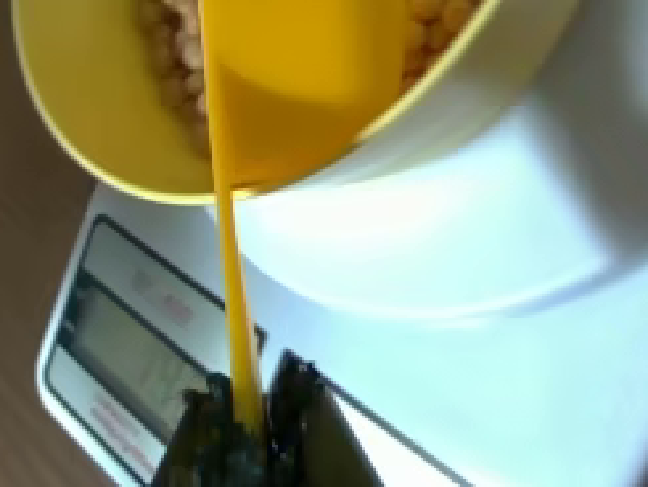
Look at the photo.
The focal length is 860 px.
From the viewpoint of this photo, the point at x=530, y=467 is 6.5 in away.
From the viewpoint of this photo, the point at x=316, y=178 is 4.8 in away.
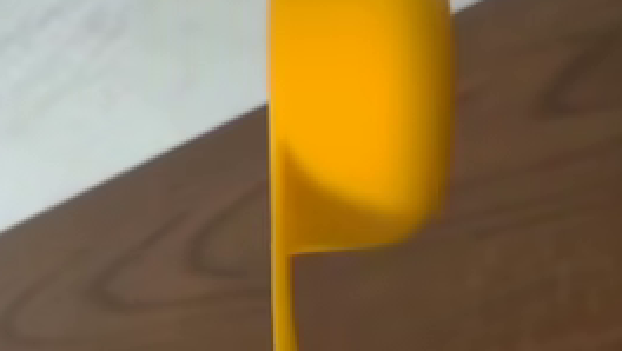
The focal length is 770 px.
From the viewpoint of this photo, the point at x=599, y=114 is 14.5 in away.
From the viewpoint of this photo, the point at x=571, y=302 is 12.8 in away.
